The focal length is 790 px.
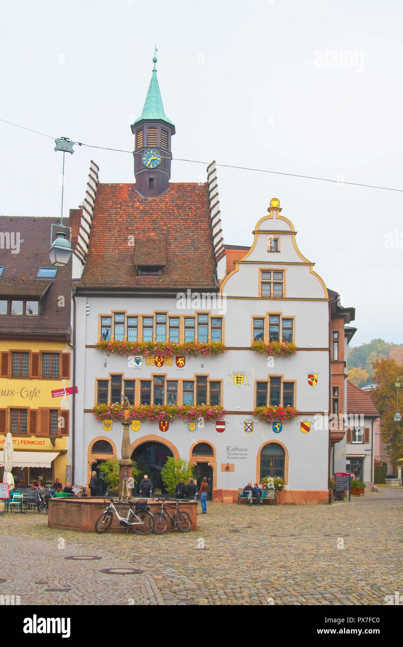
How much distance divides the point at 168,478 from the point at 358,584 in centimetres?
2230

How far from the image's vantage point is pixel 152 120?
43500 mm

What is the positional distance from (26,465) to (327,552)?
20.7m

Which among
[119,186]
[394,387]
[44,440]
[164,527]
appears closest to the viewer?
[164,527]

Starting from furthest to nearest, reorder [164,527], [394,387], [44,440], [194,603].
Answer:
[394,387] → [44,440] → [164,527] → [194,603]

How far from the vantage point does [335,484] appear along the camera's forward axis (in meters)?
39.7

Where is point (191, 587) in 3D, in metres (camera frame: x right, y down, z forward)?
(-0.16, 4.31, 12.94)

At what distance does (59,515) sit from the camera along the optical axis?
22734mm

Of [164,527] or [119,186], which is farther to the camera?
[119,186]

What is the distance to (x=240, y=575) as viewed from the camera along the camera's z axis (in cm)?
1444

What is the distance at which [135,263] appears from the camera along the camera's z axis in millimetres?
38031

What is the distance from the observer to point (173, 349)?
37094 millimetres

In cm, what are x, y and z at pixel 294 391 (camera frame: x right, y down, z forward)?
(440, 323, 3759)

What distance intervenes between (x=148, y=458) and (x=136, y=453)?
664 mm

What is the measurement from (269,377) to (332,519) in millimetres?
10544

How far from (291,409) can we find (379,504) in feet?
20.2

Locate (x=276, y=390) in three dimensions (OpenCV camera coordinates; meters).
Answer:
(3.54, 3.19, 37.59)

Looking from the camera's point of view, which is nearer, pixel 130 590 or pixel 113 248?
pixel 130 590

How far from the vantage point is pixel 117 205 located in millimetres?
42062

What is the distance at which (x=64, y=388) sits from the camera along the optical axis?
121ft

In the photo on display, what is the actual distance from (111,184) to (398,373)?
4245cm

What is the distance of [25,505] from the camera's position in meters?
30.9
